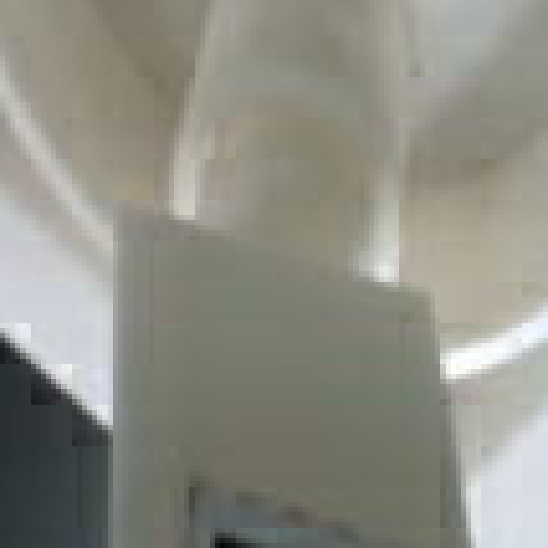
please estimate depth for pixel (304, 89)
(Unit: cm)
9.1 cm

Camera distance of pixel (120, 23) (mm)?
126 mm

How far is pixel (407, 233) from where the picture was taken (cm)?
12.7 cm

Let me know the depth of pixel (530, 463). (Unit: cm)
12.2 cm

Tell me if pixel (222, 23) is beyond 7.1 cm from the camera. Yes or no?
Yes

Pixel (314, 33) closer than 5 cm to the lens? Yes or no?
No

